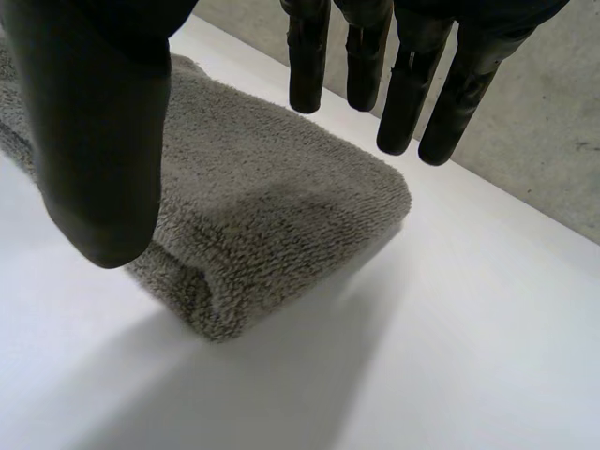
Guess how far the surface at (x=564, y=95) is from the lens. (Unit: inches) 20.0 inches.
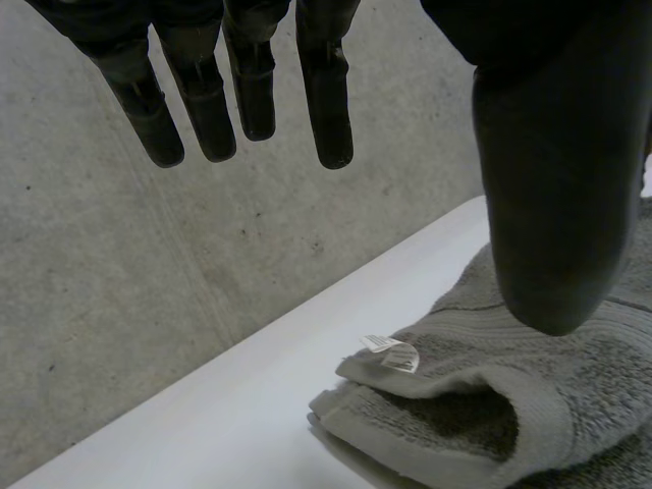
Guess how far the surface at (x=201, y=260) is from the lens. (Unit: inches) 23.9 inches.
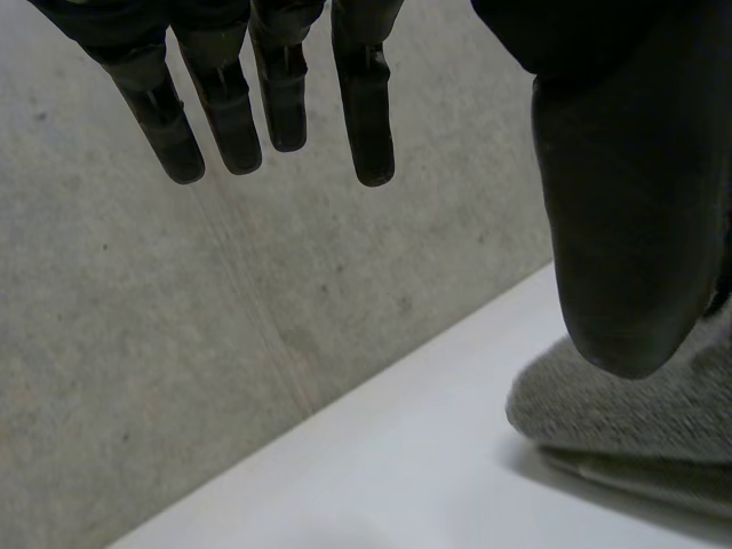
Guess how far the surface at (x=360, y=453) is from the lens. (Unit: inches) 18.1 inches.
